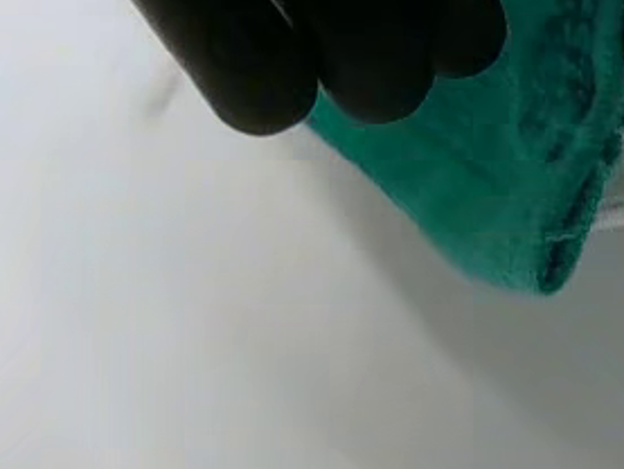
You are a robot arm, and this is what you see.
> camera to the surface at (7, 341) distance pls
0.344m.
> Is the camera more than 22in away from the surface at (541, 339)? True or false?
False.
